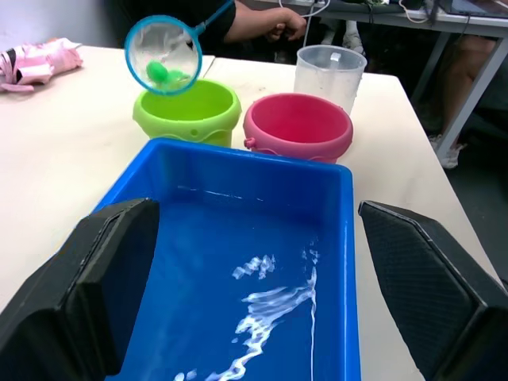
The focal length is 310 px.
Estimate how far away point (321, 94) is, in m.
0.388
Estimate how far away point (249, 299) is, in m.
0.229
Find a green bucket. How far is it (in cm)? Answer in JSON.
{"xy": [180, 122], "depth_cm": 28.0}
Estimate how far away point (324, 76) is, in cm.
37.4
